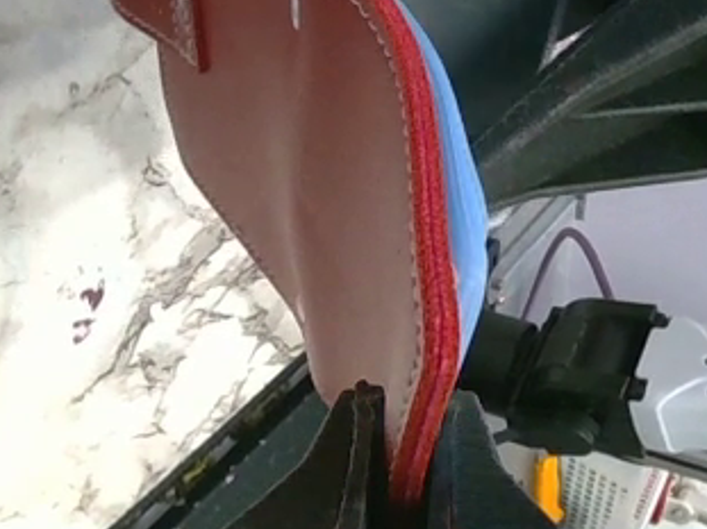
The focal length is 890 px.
Which is nearest the camera out of the surface at (646,80) and the surface at (398,203)?

the surface at (398,203)

How far is the surface at (110,139) to the surface at (278,309) (mm)?

136 mm

What's the camera's distance to the surface at (146,232) (mm)?

319 mm

